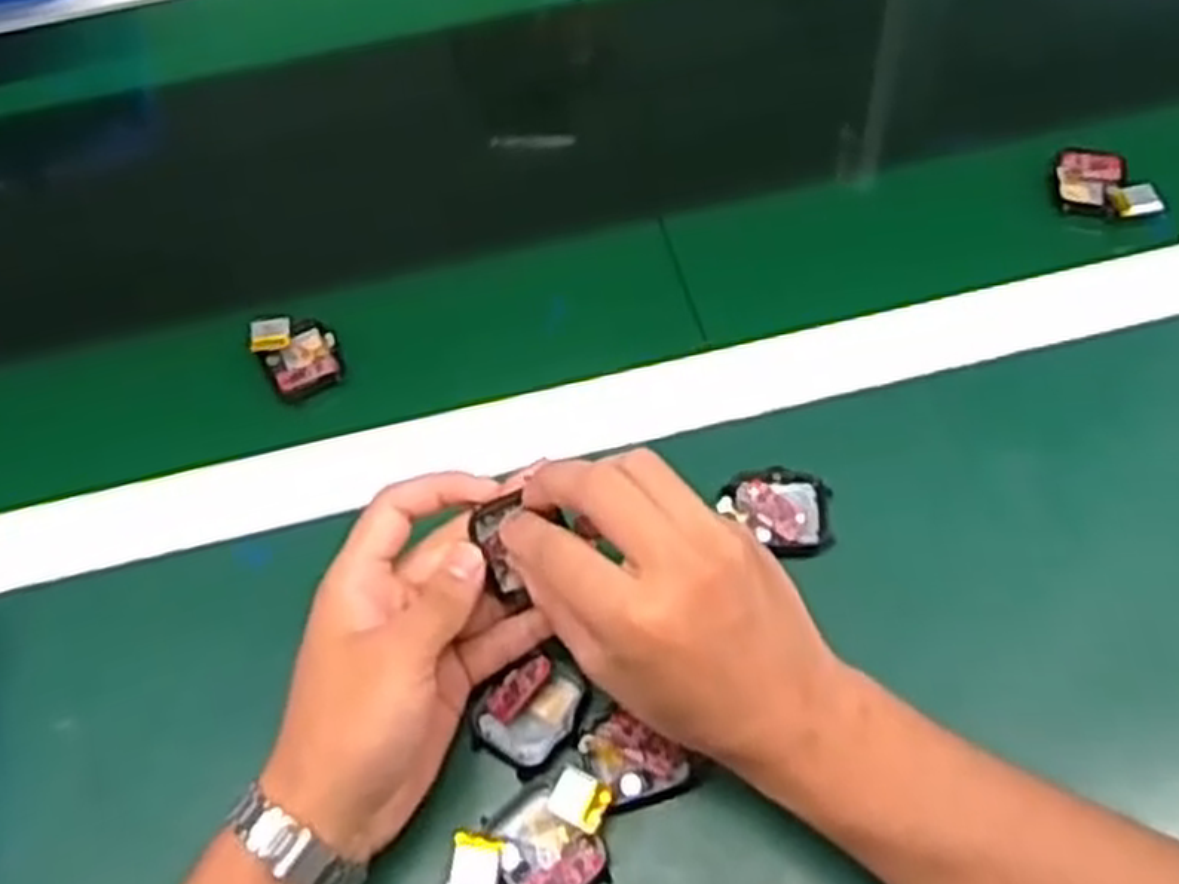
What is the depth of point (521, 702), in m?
0.456
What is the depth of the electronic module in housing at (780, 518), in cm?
51.2
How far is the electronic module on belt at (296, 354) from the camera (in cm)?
59.1
